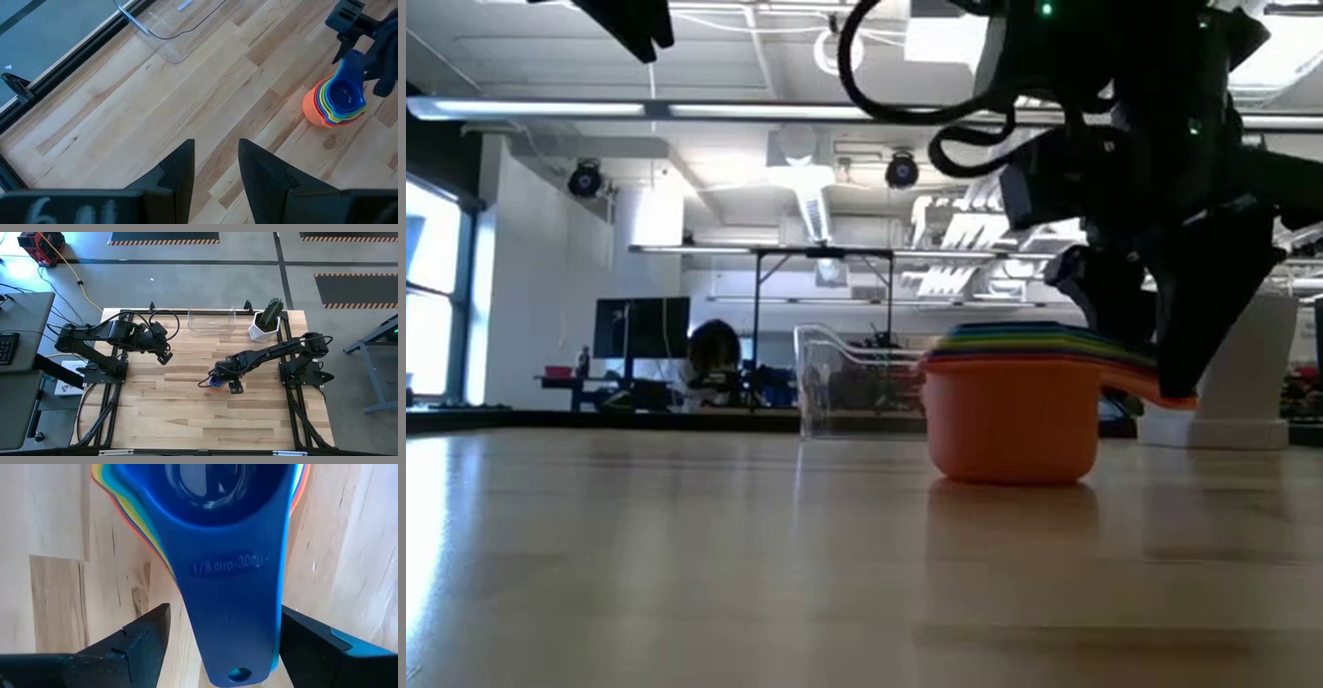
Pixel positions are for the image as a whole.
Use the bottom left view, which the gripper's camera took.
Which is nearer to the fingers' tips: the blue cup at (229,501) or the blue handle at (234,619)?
blue handle
